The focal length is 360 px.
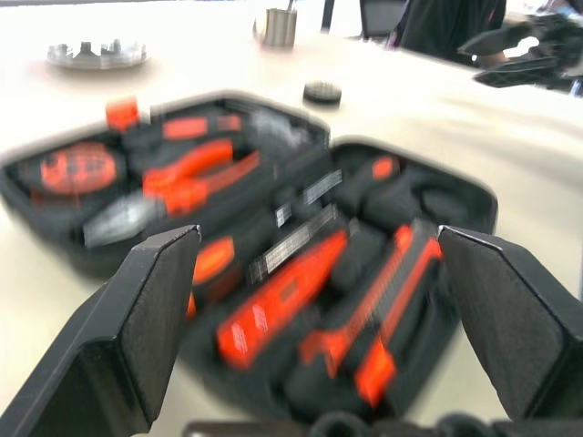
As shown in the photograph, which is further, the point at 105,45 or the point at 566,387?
the point at 105,45

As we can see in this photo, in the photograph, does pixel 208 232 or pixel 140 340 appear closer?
pixel 140 340

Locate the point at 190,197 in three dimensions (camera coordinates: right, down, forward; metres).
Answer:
(-0.068, -0.015, 0.245)

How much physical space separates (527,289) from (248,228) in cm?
18.4

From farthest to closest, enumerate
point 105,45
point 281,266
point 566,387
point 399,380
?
point 105,45 > point 281,266 > point 399,380 > point 566,387

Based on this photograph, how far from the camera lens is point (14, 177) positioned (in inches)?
9.70

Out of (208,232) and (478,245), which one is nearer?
(478,245)

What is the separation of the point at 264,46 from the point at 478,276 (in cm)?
75.3

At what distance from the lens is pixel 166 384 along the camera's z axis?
2.99 inches

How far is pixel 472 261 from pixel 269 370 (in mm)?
110

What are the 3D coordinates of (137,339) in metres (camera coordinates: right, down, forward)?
(-0.027, 0.021, 0.063)

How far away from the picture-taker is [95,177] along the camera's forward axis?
25.6 centimetres

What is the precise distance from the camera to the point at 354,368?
0.167 m

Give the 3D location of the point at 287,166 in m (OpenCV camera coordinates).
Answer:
(-0.004, -0.043, 0.296)

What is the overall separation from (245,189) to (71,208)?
4.51 inches

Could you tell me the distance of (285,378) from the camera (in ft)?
0.540

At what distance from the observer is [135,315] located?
6.3 cm

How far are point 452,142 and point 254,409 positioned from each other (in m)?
0.407

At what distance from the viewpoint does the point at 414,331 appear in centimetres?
18.1

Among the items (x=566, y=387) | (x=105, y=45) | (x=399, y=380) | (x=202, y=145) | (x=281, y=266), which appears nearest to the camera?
(x=566, y=387)

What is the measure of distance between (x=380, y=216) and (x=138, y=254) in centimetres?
21.3

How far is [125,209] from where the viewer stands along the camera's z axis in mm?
236

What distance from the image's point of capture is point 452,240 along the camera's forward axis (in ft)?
0.317
